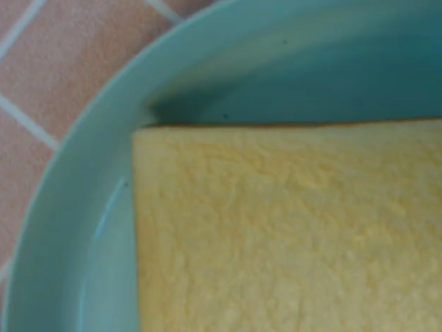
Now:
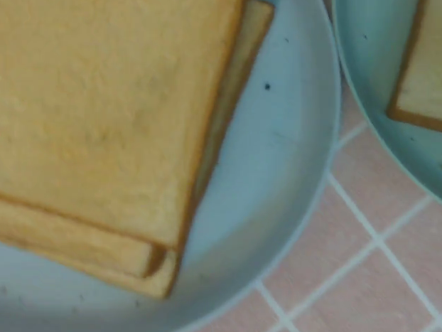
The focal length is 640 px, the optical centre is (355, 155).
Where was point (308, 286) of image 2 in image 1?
out of view
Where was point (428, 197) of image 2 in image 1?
out of view
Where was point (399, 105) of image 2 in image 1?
out of view
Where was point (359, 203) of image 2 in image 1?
out of view
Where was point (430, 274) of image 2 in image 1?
out of view
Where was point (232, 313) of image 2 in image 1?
out of view
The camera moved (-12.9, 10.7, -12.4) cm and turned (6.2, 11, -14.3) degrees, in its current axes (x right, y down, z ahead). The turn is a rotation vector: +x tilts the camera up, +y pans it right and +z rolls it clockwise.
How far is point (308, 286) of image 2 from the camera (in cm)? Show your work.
Same point in image 1: out of view, so can't triangulate
Depth ≈ 26.4 cm
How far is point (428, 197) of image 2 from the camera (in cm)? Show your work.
Same point in image 1: out of view, so can't triangulate
Depth ≈ 27.9 cm
